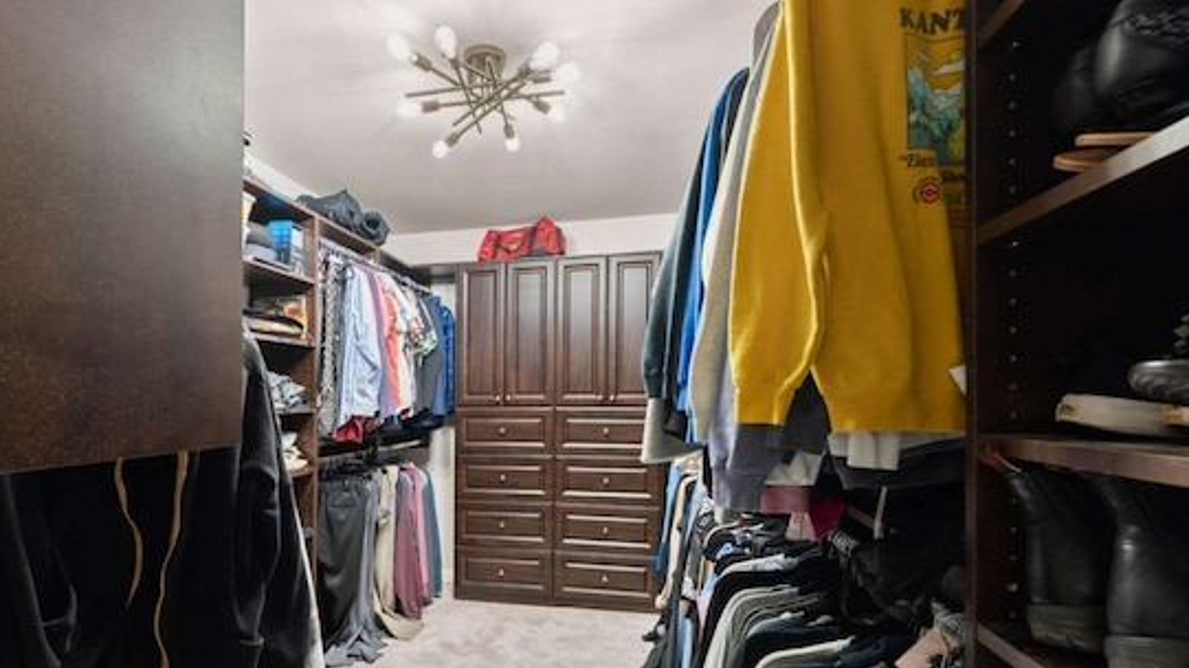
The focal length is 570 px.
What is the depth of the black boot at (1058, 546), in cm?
58.7
